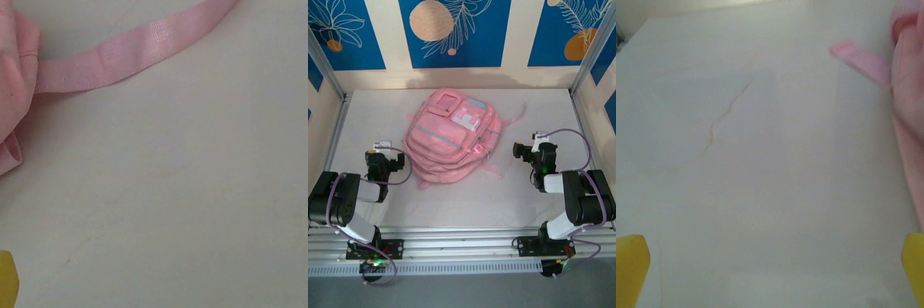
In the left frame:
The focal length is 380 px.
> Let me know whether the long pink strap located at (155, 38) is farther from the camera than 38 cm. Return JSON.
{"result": false}
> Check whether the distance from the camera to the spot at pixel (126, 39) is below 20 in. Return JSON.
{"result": true}
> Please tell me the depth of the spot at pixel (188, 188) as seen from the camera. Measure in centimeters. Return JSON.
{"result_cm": 18.7}
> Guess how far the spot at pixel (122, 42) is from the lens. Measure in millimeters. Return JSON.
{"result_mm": 248}
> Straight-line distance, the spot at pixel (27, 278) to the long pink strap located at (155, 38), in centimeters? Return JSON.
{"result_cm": 16.0}
